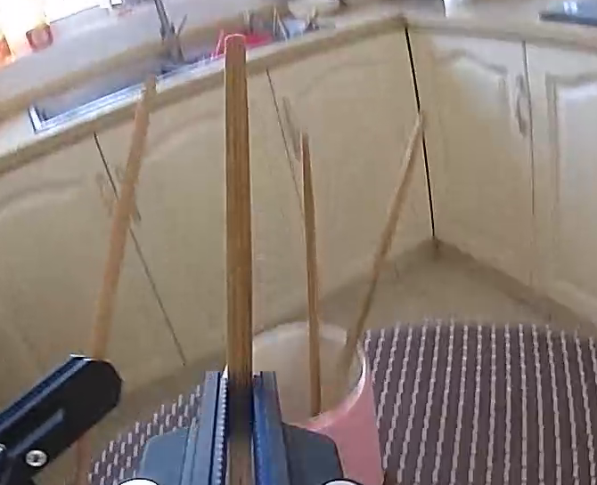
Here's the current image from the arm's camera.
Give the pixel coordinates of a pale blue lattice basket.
no pale blue lattice basket visible

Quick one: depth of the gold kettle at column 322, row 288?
not in this picture

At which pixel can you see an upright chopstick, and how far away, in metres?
column 236, row 219, 0.13 metres

